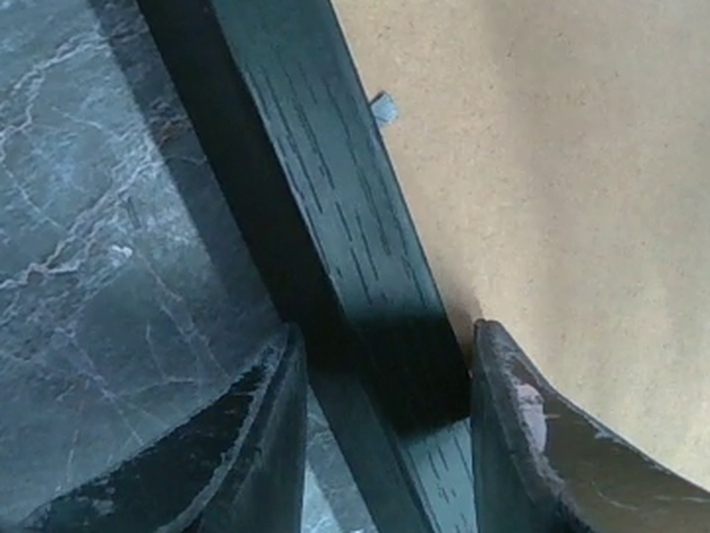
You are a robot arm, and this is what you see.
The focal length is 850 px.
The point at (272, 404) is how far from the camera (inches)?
4.2 in

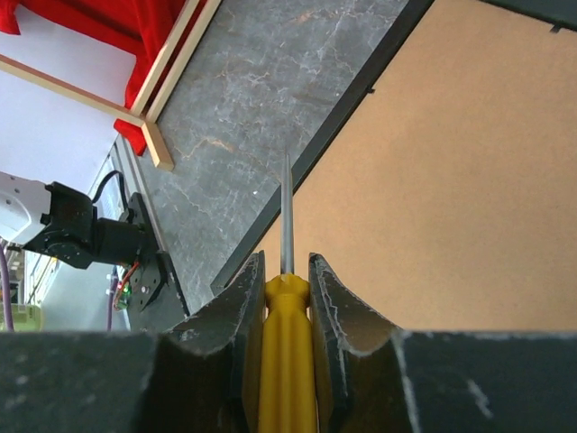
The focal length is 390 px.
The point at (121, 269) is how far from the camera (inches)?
23.5 in

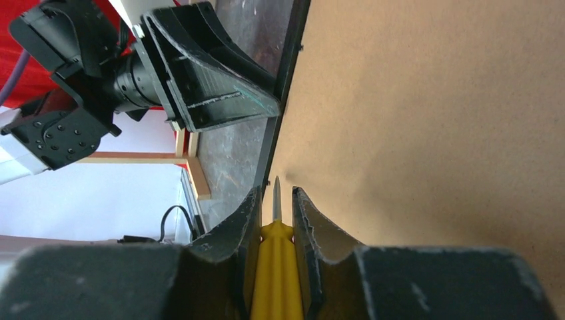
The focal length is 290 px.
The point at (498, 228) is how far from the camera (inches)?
4.0 in

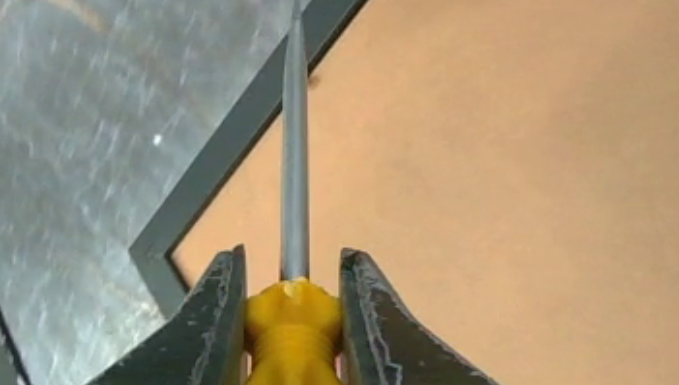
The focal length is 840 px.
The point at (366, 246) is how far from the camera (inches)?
12.1 in

